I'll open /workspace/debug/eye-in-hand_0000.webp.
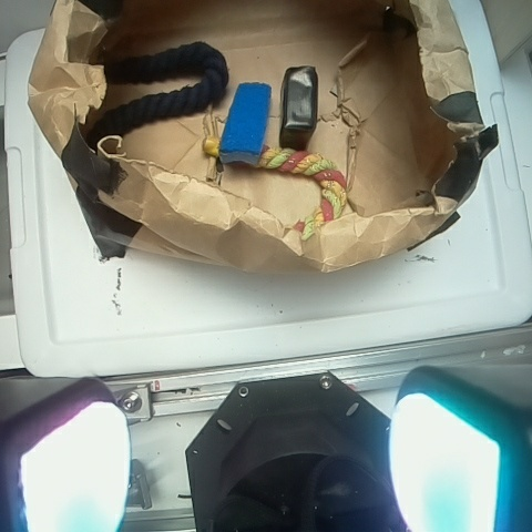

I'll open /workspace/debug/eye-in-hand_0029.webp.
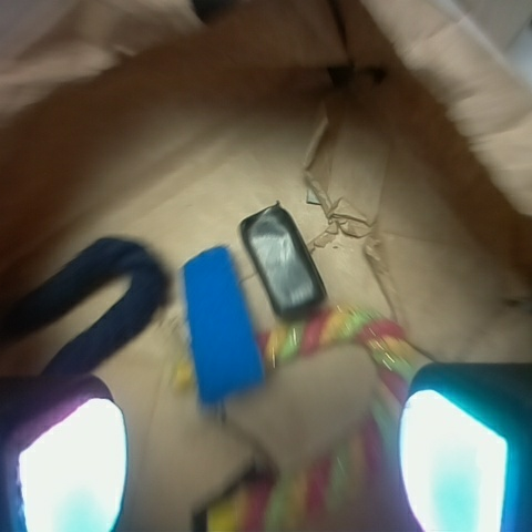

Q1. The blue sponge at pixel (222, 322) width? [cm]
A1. about 2.8 cm

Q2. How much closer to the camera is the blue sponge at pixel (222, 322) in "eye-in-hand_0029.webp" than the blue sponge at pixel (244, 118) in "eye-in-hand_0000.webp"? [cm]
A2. 9.7 cm

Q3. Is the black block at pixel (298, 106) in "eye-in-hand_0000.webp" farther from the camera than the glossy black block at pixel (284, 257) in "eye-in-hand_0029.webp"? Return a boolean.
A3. true

